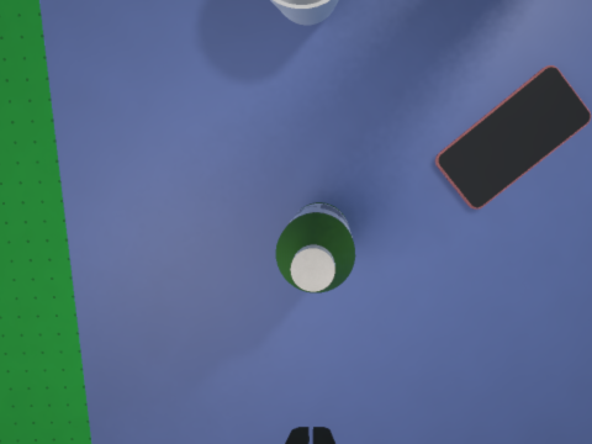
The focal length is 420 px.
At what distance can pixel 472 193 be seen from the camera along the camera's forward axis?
1.409ft

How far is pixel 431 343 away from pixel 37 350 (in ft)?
4.075

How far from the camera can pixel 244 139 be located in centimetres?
45.0

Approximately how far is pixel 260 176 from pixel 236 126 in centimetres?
5.9

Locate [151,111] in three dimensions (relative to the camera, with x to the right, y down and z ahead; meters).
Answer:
(-0.152, -0.116, 0.455)

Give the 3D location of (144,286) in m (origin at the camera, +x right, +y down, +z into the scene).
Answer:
(-0.167, 0.072, 0.480)

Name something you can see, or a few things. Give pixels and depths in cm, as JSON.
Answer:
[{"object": "bottle", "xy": [316, 259], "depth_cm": 28.4}, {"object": "phone", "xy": [513, 137], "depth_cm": 41.9}]

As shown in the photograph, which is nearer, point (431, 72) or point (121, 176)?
point (431, 72)

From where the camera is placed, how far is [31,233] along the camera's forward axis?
4.058ft

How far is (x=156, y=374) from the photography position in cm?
49.2

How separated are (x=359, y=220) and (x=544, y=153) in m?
0.202

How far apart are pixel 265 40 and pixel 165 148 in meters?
0.154

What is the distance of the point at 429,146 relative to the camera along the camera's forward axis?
1.428ft

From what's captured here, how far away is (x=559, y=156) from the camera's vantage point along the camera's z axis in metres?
0.425

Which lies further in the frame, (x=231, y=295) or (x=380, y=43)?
(x=231, y=295)

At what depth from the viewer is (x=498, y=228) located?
44.0 cm

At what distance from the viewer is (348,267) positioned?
32.8 centimetres
